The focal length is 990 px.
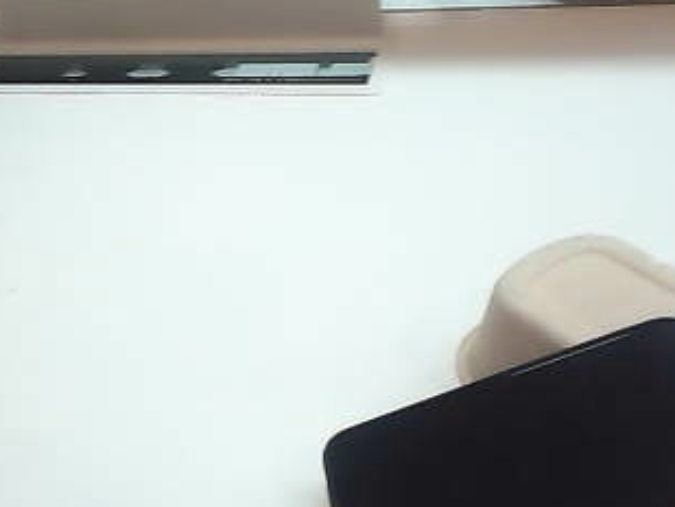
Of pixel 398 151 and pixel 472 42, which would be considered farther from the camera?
pixel 472 42

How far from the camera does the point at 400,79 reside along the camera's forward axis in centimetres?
77.1

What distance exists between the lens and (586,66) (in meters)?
0.763

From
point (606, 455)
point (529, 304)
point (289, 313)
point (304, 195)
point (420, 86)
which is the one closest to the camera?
point (606, 455)

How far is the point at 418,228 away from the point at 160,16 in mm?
374

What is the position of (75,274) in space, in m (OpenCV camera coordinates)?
(-0.160, 0.013, 0.596)

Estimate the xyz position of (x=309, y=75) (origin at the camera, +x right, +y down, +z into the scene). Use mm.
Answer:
(-22, -143, 791)

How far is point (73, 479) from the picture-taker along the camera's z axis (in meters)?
0.466

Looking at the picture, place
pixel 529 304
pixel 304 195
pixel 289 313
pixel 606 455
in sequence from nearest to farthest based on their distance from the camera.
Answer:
1. pixel 606 455
2. pixel 529 304
3. pixel 289 313
4. pixel 304 195

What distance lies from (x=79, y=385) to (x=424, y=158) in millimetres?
284

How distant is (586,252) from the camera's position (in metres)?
0.500

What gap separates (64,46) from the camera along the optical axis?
0.878 metres

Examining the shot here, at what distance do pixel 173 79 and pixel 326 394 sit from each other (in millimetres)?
390

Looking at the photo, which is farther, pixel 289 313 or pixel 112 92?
pixel 112 92

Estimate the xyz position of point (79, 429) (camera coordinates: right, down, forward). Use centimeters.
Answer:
(-12.8, 8.8, 49.2)

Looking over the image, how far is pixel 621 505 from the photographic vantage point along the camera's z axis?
38.6cm

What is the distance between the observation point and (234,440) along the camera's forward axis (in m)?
0.482

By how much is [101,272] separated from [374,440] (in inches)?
9.29

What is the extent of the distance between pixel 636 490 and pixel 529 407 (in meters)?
0.052

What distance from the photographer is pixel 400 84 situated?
2.519 ft

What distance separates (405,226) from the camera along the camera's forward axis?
614 mm

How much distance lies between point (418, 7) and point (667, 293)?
1.575 feet

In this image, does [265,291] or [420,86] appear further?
[420,86]
